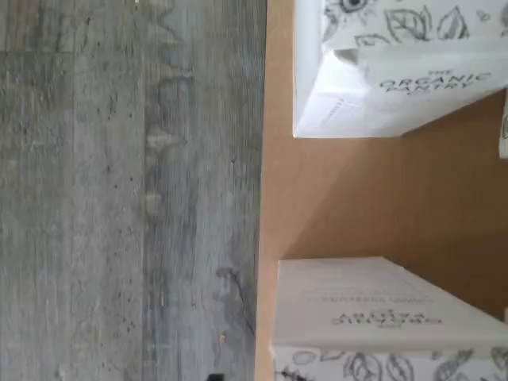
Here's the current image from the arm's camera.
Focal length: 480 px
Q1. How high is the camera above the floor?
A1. 37.4 cm

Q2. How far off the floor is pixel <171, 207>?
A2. 0.0 cm

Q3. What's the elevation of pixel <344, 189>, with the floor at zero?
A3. 7.4 cm

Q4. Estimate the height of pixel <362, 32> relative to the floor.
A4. 25.7 cm

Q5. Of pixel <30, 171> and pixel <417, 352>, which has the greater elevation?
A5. pixel <417, 352>

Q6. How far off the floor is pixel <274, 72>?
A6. 7.1 cm

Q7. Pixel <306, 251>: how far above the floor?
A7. 7.2 cm

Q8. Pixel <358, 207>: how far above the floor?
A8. 7.4 cm

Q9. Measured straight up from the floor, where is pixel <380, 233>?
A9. 7.5 cm

